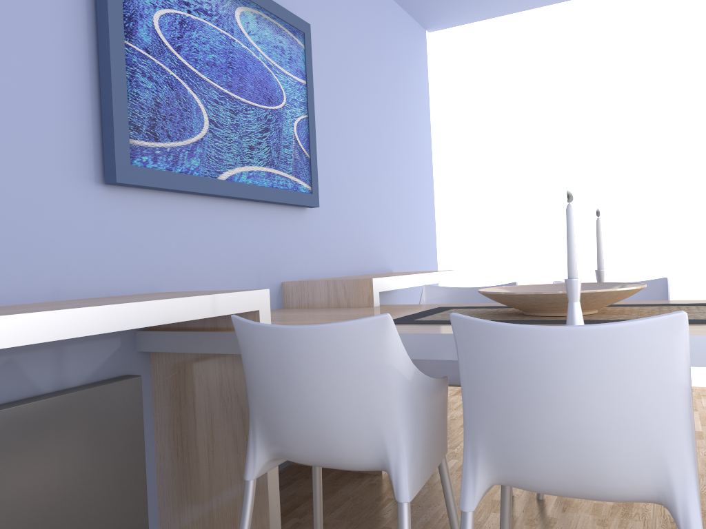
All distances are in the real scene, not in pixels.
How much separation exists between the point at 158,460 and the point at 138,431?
8.2 inches

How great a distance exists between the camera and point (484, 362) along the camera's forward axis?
4.04 ft

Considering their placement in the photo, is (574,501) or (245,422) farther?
(574,501)

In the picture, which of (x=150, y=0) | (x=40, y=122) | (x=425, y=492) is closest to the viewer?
(x=40, y=122)

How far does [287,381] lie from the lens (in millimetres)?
1427

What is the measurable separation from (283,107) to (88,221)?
1161 millimetres

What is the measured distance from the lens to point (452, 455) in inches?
111

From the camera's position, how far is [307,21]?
3.12m

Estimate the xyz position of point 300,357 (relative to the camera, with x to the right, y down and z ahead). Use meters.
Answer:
(-0.12, 0.21, 1.39)

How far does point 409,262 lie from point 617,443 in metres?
3.11

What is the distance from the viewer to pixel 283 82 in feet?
9.10

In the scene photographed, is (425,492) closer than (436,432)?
No

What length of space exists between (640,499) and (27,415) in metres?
1.46

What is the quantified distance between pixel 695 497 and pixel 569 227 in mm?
657

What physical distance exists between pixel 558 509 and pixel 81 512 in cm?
157

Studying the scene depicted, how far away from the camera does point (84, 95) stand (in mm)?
1886

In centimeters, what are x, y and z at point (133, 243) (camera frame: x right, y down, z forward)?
(-73, -7, 203)

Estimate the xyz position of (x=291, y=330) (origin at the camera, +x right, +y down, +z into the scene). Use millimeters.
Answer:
(-139, 150, 1390)

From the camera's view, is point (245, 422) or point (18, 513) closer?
point (18, 513)

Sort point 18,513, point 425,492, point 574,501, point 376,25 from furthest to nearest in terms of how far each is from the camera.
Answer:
point 376,25, point 425,492, point 574,501, point 18,513

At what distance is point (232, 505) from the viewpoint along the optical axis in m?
1.93

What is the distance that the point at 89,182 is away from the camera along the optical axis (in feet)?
6.20

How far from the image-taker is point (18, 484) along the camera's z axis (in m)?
1.56
